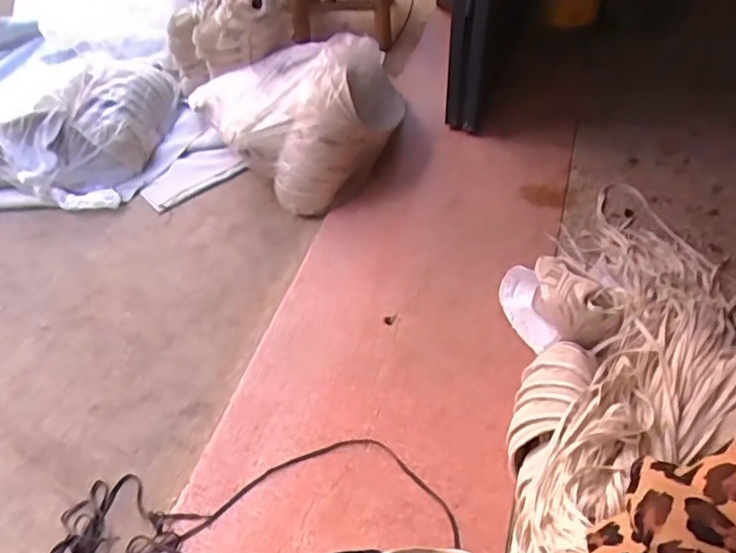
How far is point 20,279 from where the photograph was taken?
4.276 feet

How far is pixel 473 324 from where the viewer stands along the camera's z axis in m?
1.125

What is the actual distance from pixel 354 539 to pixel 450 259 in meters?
0.577

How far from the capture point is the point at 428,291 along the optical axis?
3.747 feet

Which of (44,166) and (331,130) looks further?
(44,166)

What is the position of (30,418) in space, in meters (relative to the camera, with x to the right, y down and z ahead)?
(-0.597, 0.251, 1.068)

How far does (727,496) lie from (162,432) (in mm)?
904

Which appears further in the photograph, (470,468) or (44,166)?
(44,166)

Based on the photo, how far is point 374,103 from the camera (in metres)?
1.324

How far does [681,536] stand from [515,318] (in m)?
0.867

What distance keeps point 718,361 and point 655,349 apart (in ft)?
0.280

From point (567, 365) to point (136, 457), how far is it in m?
0.706

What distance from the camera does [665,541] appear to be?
28.8 cm

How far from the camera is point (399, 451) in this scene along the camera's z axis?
3.166 feet

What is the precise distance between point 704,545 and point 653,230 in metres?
1.167

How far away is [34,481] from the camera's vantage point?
3.170 ft

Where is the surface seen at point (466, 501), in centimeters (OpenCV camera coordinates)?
(14.8, 33.8, 90.8)

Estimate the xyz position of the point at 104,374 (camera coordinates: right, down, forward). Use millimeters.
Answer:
(-490, 183, 1122)

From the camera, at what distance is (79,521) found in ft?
2.999

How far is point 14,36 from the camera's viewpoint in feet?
6.254

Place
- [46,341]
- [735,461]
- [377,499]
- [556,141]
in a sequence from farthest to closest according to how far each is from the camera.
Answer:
[556,141] → [46,341] → [377,499] → [735,461]

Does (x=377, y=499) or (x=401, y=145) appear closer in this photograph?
(x=377, y=499)

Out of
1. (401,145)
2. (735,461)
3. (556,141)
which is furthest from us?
(556,141)
